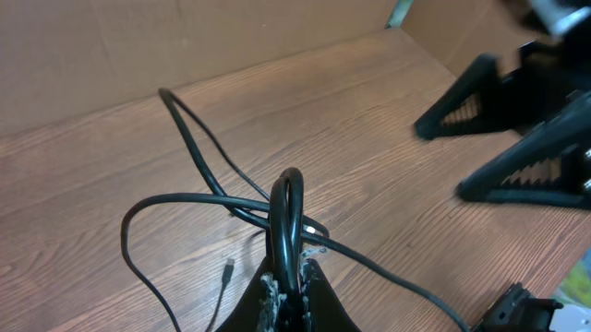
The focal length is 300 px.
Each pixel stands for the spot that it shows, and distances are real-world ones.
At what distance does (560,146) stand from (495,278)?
0.565 m

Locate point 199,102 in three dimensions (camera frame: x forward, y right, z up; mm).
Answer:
(691, -222, 147)

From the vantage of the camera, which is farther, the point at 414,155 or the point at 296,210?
the point at 414,155

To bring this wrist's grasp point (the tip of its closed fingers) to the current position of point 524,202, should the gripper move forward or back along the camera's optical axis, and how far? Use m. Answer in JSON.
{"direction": "forward", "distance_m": 0.077}

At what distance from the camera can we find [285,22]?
74.5 cm

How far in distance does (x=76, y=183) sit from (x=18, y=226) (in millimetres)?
101

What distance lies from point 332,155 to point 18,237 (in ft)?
1.911

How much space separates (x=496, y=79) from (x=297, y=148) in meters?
0.474

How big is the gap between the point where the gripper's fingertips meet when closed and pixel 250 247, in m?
0.462

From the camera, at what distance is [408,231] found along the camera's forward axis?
24.06 inches

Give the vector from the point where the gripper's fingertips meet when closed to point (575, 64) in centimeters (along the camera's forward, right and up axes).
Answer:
(7.8, 16.3, 9.3)

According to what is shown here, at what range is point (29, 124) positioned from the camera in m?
0.572

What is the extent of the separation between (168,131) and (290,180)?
0.601 meters

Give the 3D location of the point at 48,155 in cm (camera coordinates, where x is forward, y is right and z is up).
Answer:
(55.9, -46.6, 2.1)

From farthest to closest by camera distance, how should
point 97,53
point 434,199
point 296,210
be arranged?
point 434,199 → point 97,53 → point 296,210

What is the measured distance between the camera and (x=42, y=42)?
485 mm

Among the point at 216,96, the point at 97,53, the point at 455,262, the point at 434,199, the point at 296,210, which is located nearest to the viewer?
the point at 296,210

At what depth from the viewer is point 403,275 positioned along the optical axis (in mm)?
560

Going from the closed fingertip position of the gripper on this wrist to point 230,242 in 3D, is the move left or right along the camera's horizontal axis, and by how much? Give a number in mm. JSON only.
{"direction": "left", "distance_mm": 117}

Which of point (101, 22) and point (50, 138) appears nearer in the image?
point (101, 22)

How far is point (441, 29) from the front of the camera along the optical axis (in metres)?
0.921

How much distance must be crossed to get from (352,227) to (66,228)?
0.504 m

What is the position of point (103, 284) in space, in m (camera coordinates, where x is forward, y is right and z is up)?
(0.464, -0.300, -0.185)

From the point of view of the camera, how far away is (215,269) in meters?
0.506

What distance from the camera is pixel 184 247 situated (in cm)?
51.5

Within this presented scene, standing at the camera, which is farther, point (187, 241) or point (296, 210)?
point (187, 241)

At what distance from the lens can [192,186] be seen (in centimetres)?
57.8
